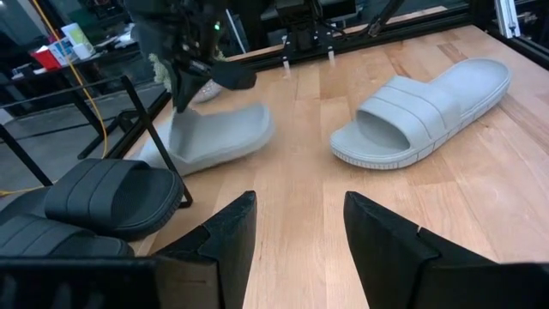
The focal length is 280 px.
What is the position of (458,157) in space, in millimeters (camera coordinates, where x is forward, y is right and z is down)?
(317, 209, 0)

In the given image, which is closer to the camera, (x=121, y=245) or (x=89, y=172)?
(x=121, y=245)

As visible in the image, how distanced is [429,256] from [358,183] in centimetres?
27.4

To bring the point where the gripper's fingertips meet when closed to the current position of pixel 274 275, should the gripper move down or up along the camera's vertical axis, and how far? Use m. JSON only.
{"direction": "down", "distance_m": 0.093}

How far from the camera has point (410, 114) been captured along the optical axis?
314 mm

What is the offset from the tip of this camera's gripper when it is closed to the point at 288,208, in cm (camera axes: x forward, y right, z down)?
(21.7, 0.4, 4.0)

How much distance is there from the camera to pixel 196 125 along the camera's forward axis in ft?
1.49

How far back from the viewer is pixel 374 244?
0.08m

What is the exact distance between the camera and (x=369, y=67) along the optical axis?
563mm

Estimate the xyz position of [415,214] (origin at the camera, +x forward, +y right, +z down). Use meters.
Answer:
(0.274, 0.138, 0.056)

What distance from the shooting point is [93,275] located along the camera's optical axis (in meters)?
0.04

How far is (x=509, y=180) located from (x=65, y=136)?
4248 millimetres

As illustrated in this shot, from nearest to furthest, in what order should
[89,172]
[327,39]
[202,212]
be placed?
[89,172] < [202,212] < [327,39]

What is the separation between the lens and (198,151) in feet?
1.39

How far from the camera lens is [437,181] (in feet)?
0.98

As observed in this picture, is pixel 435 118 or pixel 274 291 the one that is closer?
pixel 274 291

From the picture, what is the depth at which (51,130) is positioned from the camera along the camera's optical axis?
3576mm

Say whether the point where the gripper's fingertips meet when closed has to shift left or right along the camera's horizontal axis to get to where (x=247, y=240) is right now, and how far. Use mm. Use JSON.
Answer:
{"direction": "left", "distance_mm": 19}

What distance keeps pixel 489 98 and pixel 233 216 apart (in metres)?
0.40

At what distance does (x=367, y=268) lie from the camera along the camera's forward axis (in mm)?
85

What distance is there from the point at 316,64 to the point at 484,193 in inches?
18.52

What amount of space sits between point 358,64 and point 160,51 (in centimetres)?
40.5

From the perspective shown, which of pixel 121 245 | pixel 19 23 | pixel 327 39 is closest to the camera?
pixel 121 245

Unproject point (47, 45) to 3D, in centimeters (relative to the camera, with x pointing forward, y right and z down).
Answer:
(208.4, -173.7, -85.3)

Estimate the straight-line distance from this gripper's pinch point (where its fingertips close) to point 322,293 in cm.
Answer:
16.3

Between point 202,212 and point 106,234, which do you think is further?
point 202,212
